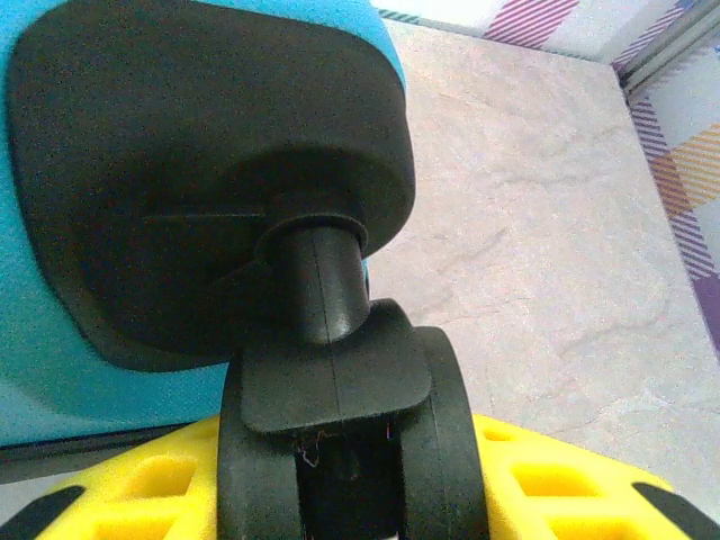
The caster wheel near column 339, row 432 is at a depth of 6 centimeters.
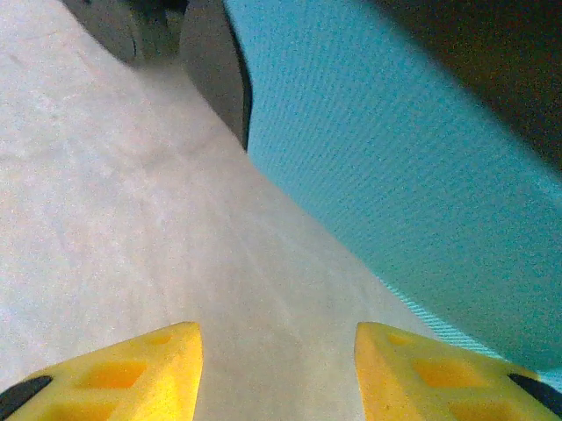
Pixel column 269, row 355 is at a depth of 11 centimeters.
